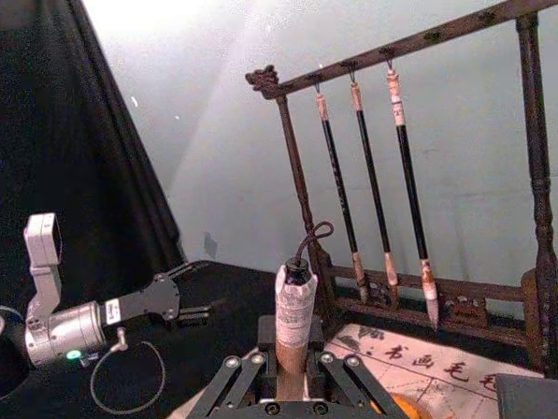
<question>how about pixel (322, 412), is it farther than 2 inches from the camera</question>
<answer>Yes.</answer>
<question>From this vantage point, how far off is pixel (51, 391) in inches? Just the number.</question>
<answer>23.2</answer>
<question>For my depth test, please say which of pixel (43, 75) and pixel (251, 76) is the farther object.</question>
<answer>pixel (43, 75)</answer>
<question>How far is pixel (122, 407) from me, looking through this camera in inches? Just the number.</question>
<answer>19.7</answer>
<question>quick q: pixel (468, 229) farther from cam than pixel (223, 308)?</question>
<answer>No.</answer>
<question>What's the length of the vector from pixel (43, 75) to pixel (251, 76) in inches? Just the number.</question>
<answer>28.5</answer>
